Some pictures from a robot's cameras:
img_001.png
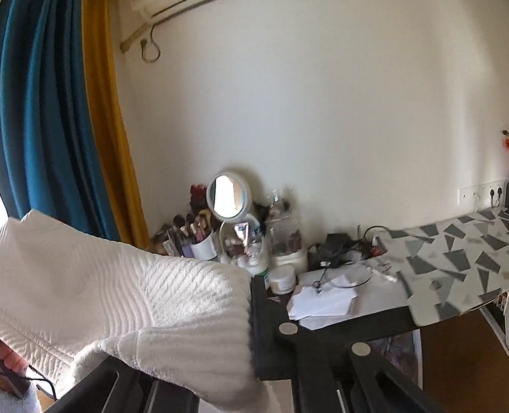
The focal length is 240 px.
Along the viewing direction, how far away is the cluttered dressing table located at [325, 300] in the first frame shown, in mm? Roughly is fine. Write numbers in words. six hundred thirty-four millimetres
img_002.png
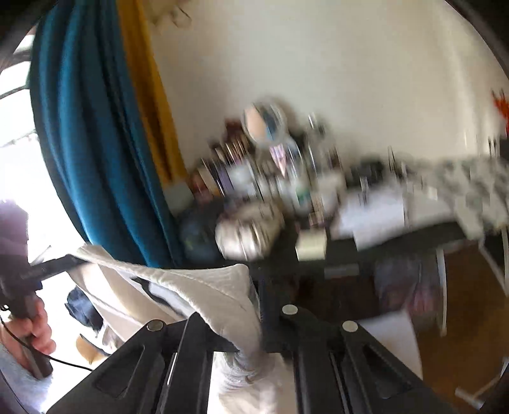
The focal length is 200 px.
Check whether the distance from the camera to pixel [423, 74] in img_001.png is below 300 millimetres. no
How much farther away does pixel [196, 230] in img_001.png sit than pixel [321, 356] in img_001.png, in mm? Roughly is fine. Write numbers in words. eight hundred forty-nine millimetres
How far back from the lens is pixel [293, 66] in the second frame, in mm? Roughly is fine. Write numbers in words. six hundred twenty-six millimetres
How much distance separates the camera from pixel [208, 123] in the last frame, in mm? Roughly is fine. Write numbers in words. eight hundred forty-seven millimetres
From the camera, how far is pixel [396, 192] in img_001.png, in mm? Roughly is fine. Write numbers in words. eight hundred eighty-one millimetres
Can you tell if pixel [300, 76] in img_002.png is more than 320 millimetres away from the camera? yes
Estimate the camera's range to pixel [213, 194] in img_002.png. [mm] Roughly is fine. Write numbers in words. seven hundred seventy-six millimetres
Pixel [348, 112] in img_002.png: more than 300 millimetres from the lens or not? yes
